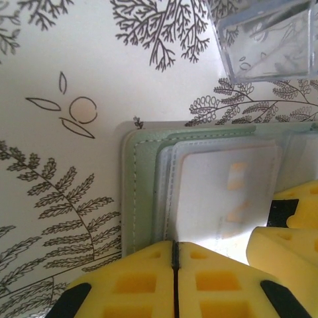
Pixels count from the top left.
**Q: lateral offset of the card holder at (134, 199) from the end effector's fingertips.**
14 millimeters left.

